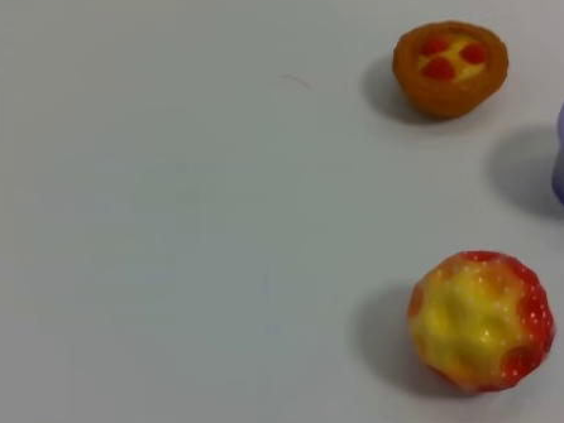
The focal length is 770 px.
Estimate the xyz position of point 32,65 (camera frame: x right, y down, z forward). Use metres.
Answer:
(-0.193, -0.113, 0.595)

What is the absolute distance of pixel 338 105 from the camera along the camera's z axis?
1.796 ft

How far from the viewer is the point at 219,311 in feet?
1.421

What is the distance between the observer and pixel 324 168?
1.662ft

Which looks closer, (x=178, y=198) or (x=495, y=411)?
(x=495, y=411)

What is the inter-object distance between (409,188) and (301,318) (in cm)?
11.9

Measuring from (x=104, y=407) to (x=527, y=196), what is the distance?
0.280m

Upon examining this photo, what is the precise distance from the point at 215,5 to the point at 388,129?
0.663 feet

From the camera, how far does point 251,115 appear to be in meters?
0.545

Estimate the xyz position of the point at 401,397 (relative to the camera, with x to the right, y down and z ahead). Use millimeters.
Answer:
(61, 95, 393)

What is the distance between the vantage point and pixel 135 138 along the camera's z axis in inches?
21.03

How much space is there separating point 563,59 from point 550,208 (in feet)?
0.474

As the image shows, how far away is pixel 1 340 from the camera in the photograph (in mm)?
425

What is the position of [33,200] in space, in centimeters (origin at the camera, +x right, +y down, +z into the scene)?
(-16.2, -0.7, 49.7)

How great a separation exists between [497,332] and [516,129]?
0.212 m

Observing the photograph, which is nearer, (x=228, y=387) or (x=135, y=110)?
(x=228, y=387)

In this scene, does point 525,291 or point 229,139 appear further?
point 229,139

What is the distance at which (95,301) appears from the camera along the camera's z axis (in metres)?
0.441

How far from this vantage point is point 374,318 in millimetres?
425

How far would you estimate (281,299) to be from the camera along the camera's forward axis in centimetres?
43.7

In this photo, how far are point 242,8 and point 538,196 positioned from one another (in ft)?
0.947
